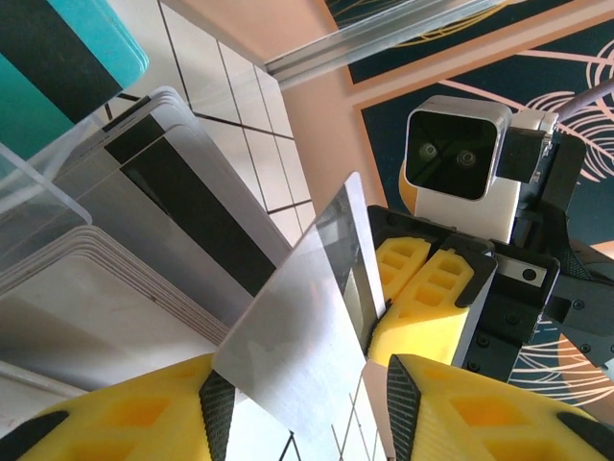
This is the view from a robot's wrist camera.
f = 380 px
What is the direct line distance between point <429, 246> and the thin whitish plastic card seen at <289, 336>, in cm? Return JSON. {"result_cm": 11}
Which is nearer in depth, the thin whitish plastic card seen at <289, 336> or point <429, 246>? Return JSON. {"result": "thin whitish plastic card seen at <289, 336>"}
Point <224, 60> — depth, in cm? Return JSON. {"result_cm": 42}
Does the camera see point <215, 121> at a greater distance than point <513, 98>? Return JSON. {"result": false}
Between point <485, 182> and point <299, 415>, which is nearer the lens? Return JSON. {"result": "point <299, 415>"}
